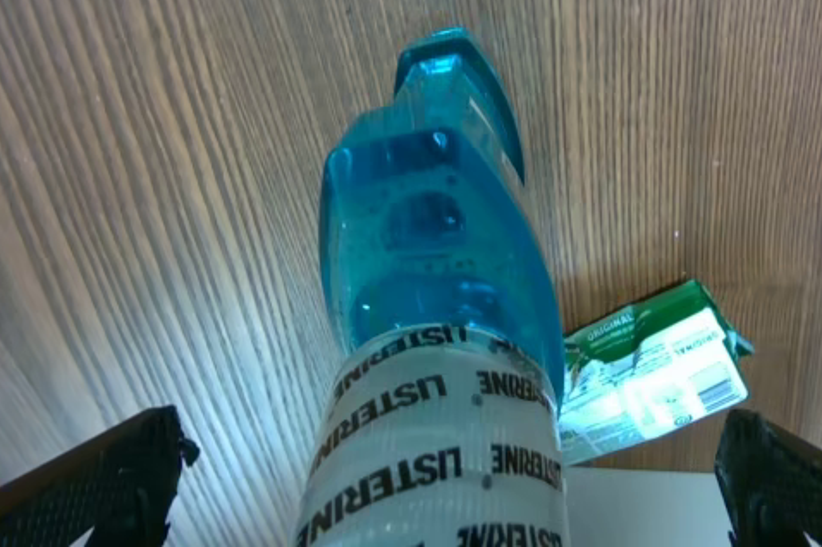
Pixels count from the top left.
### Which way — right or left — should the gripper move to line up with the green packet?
Right.

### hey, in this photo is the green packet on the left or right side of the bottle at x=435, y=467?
Right.

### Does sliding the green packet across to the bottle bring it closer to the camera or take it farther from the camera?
Closer.

